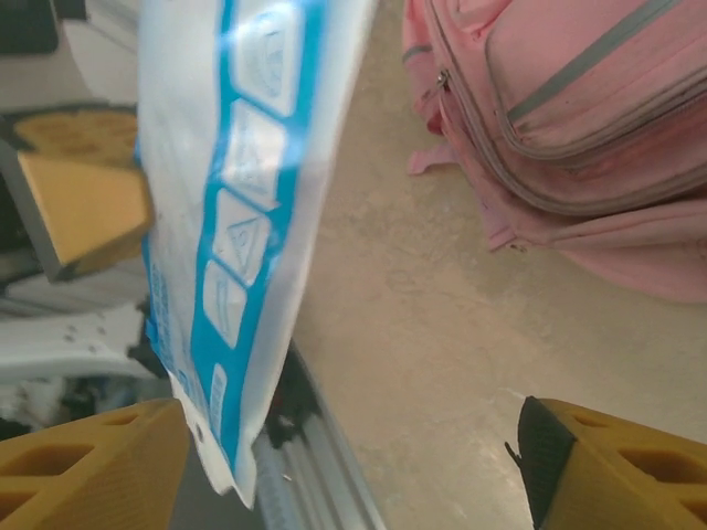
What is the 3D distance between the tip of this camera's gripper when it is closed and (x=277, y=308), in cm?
3.0

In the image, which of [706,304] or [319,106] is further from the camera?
[706,304]

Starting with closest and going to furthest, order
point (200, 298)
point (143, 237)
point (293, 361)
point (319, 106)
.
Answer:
point (319, 106) < point (200, 298) < point (143, 237) < point (293, 361)

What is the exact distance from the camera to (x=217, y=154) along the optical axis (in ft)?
0.31

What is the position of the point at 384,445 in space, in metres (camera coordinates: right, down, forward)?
(0.027, 0.147, 0.349)

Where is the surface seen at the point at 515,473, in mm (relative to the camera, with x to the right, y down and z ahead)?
(102, 130, 267)

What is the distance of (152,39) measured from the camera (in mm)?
98

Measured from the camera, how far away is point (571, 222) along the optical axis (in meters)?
0.25

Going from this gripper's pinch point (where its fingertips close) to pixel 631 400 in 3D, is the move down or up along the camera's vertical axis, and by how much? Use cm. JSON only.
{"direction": "down", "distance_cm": 4.1}

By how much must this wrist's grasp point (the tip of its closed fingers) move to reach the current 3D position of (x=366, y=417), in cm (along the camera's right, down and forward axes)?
(1.2, 10.0, 28.0)

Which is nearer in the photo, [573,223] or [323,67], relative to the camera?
[323,67]

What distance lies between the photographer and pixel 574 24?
24.2 centimetres

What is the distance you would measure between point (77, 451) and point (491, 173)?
0.916 feet

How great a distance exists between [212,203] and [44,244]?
73mm

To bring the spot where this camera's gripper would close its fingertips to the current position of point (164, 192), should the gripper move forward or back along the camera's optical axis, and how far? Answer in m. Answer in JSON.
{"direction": "forward", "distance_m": 0.024}

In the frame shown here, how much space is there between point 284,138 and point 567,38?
9.21 inches

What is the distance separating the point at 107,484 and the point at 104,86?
0.64 metres

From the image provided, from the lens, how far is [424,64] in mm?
388

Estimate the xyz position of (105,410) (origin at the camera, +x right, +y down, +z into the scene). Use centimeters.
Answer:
(-51.1, 30.8, 89.8)

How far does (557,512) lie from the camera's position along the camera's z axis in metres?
0.08

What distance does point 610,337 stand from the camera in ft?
0.83

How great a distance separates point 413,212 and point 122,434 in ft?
1.20

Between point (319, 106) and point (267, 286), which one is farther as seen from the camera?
point (267, 286)

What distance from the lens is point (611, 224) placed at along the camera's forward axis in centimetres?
21.6

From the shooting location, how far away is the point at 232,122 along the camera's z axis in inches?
3.49

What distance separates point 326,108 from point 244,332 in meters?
0.06

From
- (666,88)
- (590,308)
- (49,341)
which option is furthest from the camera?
(49,341)
